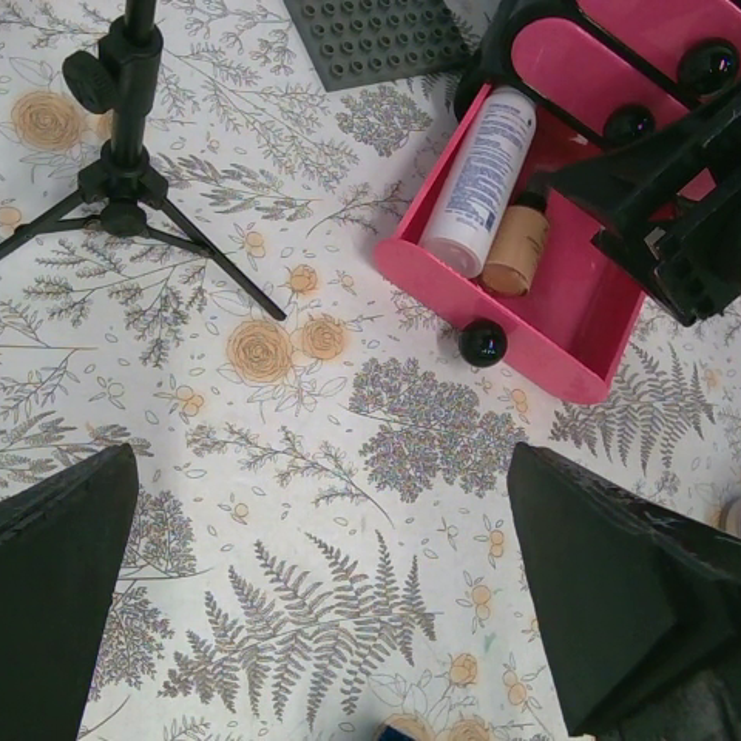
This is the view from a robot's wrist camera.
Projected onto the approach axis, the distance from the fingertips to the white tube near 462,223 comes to 25.1 cm.
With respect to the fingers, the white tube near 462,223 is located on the right.
